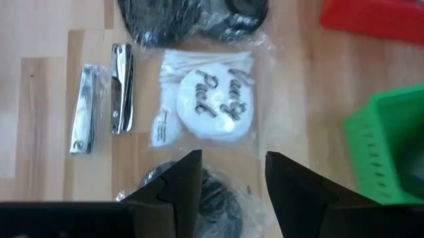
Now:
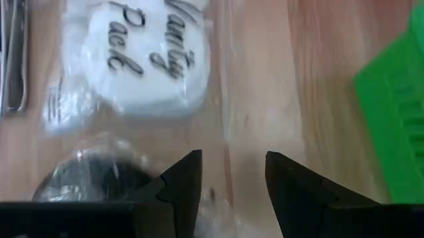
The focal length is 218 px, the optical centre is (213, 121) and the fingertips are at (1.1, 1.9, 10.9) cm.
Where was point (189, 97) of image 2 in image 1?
[240, 130]
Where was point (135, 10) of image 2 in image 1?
[212, 76]
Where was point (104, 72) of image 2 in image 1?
[192, 113]
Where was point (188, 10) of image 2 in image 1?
[243, 76]
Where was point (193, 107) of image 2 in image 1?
[240, 134]
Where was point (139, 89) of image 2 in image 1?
[212, 125]
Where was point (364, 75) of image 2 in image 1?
[350, 120]
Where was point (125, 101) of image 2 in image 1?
[202, 131]
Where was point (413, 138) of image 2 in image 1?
[376, 174]
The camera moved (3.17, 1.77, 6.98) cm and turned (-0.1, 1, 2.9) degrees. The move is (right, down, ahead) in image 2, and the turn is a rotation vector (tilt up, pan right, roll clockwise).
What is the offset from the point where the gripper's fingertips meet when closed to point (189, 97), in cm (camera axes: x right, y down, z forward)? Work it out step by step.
Same point in image 1: (240, 130)
Lens distortion: small
Corrected for the turn = (240, 130) rotated by (0.1, -1, -2.9) degrees = (237, 128)
Disparity in x = 237 - 189 = 48 px
Pixels from centre = 237 - 213 = 24 px
Depth = (focal length · move right - pixels from centre · move ahead) / disparity = (218 · 3.17 - 24 · 6.98) / 48 = (691.06 - 167.52) / 48 = 523.54 / 48 = 10.9 cm
Right of the camera = (x - centre x) · depth / focal length = (189 - 213) · 10.9 / 218 = -1.2 cm
Down from the camera = (y - centre y) · depth / focal length = (97 - 121) · 10.9 / 218 = -1.2 cm
From the fingertips = (right, down, depth) - fingertips = (-1.2, -1.2, 10.9) - (1.1, 1.9, 10.9) = (-2.3, -3.1, 0.0) cm
Is that point where the fingertips would close? no
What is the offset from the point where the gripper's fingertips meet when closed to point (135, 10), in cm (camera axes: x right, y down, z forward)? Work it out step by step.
Same point in image 1: (212, 76)
Lens distortion: small
Corrected for the turn = (212, 76) rotated by (0.1, -1, -2.9) degrees = (206, 76)
Disparity in x = 206 - 135 = 71 px
Pixels from centre = 206 - 213 = -7 px
Depth = (focal length · move right - pixels from centre · move ahead) / disparity = (218 · 3.17 - (-7) · 6.98) / 71 = (691.06 - (-48.86)) / 71 = 739.92 / 71 = 10.4 cm
Right of the camera = (x - centre x) · depth / focal length = (135 - 213) · 10.4 / 218 = -3.7 cm
Down from the camera = (y - centre y) · depth / focal length = (10 - 121) · 10.4 / 218 = -5.3 cm
From the fingertips = (right, down, depth) - fingertips = (-3.7, -5.3, 10.4) - (1.1, 1.9, 10.9) = (-4.8, -7.2, -0.5) cm
Is that point where the fingertips would close? no
